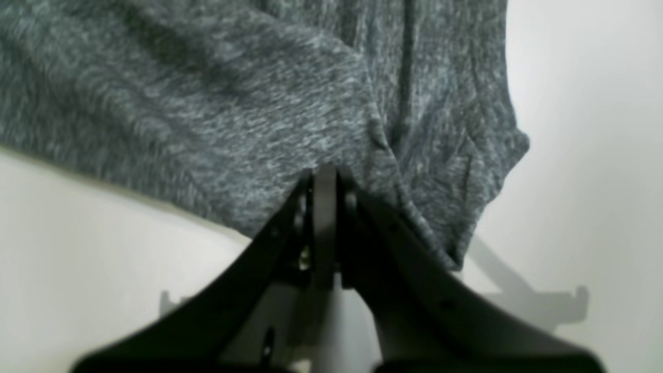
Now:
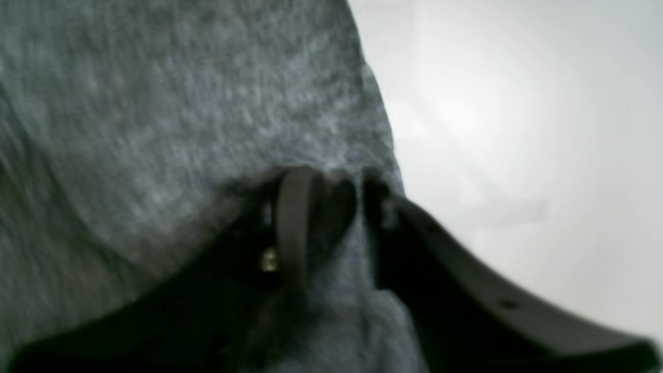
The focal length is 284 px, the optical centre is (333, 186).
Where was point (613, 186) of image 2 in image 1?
out of view
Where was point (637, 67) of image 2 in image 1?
out of view
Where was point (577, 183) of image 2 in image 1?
out of view
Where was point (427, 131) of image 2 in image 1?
out of view
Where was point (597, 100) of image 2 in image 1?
out of view
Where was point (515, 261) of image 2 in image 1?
out of view
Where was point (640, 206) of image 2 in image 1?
out of view
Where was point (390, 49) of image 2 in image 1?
out of view
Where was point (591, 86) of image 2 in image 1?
out of view
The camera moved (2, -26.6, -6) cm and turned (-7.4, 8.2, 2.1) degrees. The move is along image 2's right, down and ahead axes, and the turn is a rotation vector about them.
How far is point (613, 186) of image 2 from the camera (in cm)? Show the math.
Same point in image 1: out of view, so can't triangulate
Depth ~ 11.9 cm
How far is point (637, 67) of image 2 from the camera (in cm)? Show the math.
Same point in image 1: out of view, so can't triangulate
Depth ~ 11.1 cm
